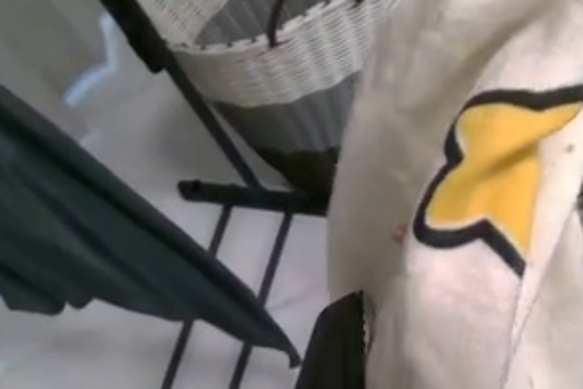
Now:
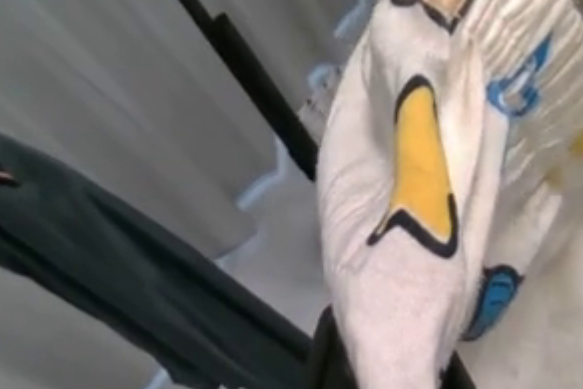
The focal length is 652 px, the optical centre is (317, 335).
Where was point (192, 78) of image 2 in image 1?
out of view
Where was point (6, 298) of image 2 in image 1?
out of view
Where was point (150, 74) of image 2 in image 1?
out of view
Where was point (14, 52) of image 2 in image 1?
out of view
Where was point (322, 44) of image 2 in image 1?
out of view
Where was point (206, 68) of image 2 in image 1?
out of view
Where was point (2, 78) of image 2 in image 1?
out of view
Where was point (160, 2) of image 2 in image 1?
out of view
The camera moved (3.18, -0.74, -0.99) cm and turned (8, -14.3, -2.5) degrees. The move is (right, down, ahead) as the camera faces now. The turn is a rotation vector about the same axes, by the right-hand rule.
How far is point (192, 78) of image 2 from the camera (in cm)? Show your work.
Same point in image 1: out of view, so can't triangulate
Estimated depth ~ 151.1 cm
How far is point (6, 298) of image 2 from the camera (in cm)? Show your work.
Same point in image 1: out of view, so can't triangulate
Estimated depth ~ 127.3 cm
